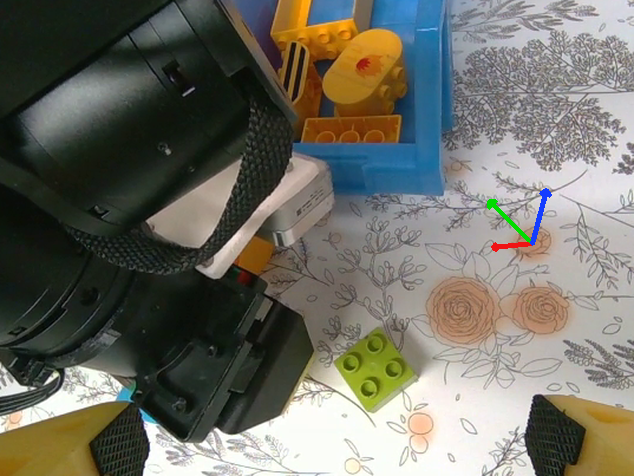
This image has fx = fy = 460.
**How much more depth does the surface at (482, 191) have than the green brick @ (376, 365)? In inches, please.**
Around 1.6 inches deeper.

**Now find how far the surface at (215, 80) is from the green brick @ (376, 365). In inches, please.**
Just about 7.1 inches.

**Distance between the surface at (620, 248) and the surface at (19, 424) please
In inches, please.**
Approximately 15.4 inches.

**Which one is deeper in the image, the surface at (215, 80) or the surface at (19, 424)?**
It's the surface at (19, 424).

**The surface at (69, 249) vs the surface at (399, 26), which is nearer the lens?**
That's the surface at (69, 249).

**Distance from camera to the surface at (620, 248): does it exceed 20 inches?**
no

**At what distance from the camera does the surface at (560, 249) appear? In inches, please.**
I'd say 9.9 inches.

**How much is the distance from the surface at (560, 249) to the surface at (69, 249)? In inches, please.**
About 9.4 inches apart.

